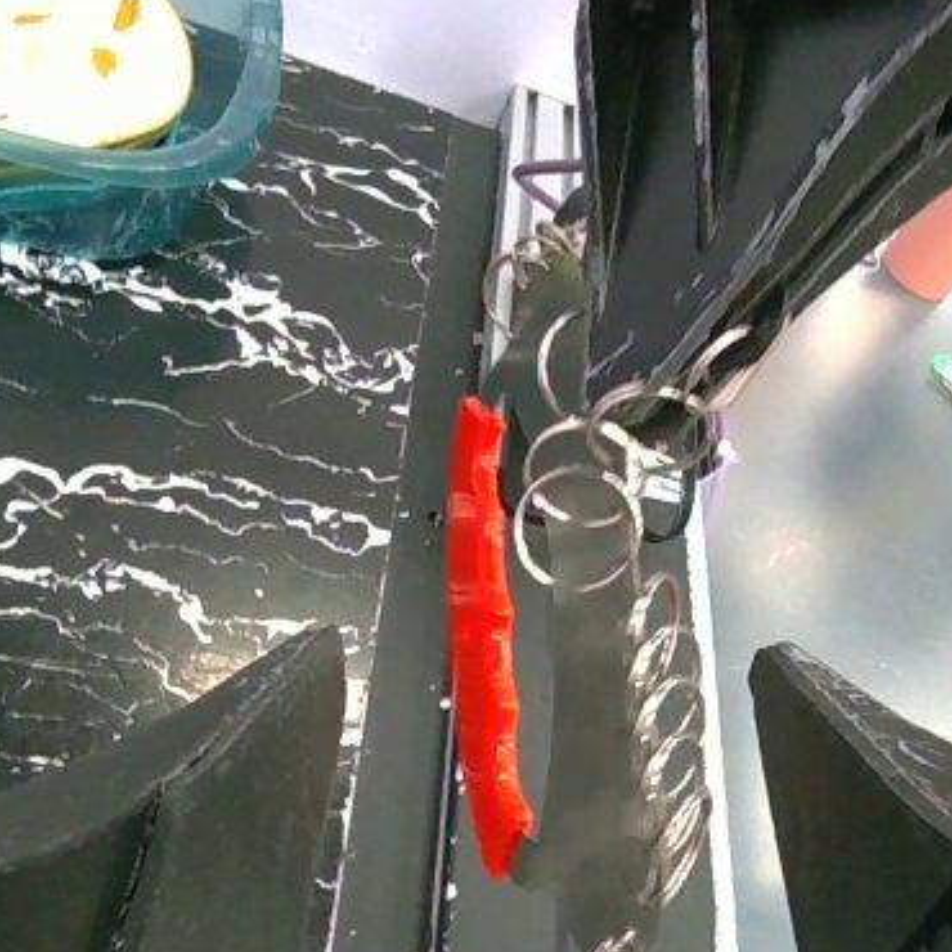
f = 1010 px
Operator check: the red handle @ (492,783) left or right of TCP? That's left.
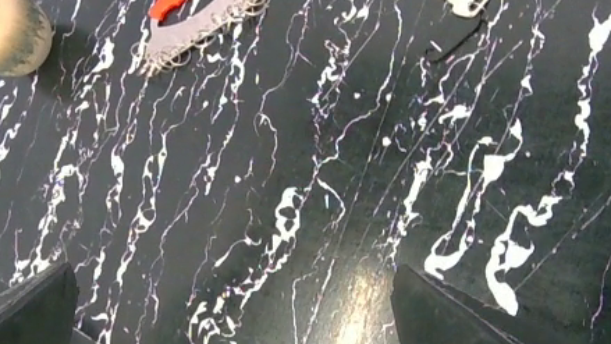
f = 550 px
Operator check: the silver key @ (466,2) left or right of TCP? That's right.
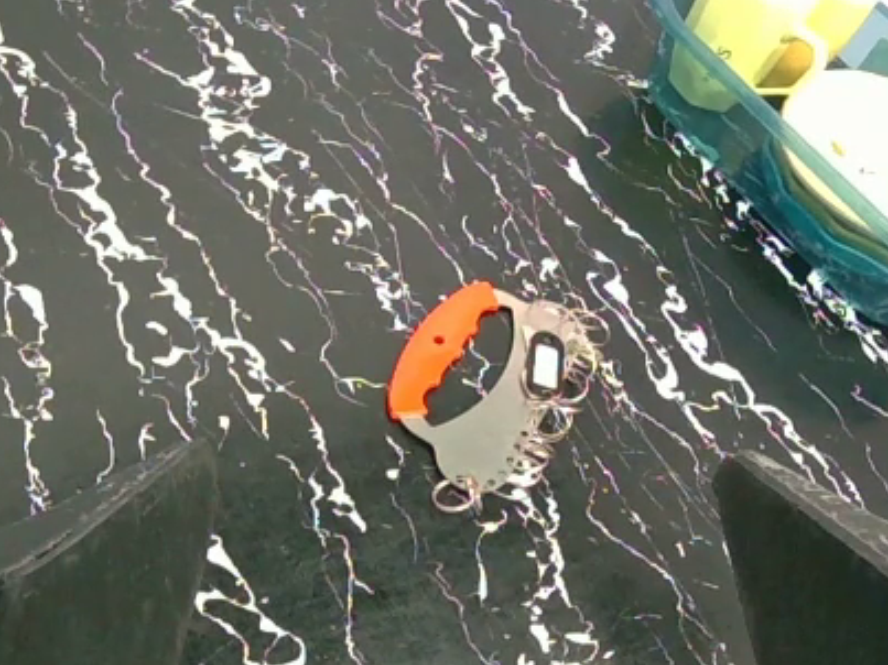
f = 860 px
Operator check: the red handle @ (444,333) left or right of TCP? That's left.
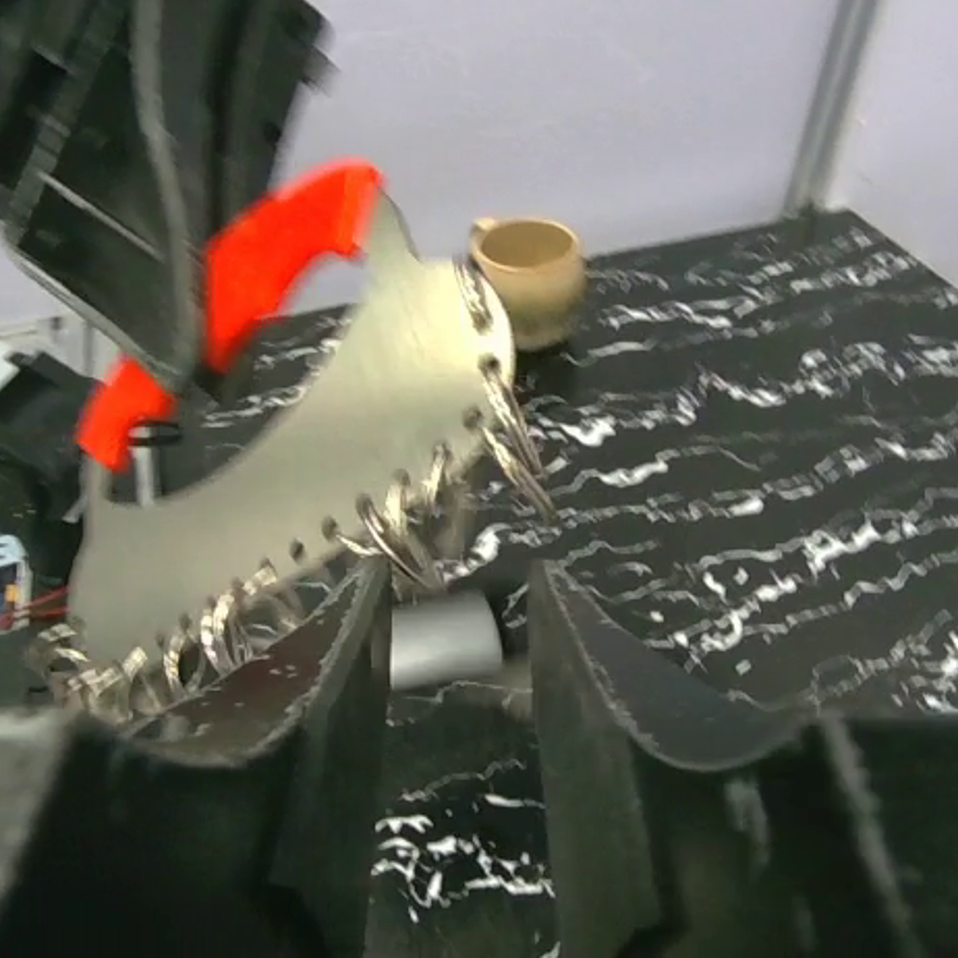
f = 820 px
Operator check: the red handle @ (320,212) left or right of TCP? That's left.
